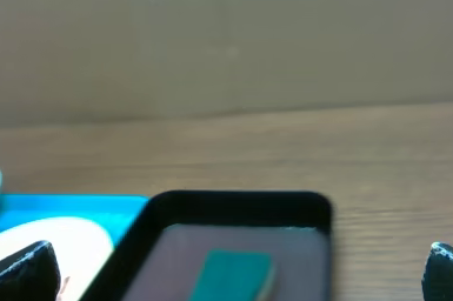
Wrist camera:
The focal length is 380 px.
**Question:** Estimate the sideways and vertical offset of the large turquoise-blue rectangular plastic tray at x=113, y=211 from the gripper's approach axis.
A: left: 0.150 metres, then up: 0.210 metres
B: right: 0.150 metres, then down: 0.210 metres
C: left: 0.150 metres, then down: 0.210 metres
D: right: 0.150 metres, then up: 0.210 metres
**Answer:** C

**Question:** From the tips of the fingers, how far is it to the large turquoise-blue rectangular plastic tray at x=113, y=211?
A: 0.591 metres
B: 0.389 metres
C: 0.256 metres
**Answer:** B

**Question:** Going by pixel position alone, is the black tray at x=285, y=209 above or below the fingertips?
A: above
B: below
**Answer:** A

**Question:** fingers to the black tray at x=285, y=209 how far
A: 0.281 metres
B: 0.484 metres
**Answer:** A

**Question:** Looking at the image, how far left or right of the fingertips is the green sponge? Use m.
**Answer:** left: 0.003 metres

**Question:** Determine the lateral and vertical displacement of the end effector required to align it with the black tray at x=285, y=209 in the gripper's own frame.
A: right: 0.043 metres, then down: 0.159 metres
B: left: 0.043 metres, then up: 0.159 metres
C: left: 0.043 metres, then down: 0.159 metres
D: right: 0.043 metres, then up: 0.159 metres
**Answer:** A

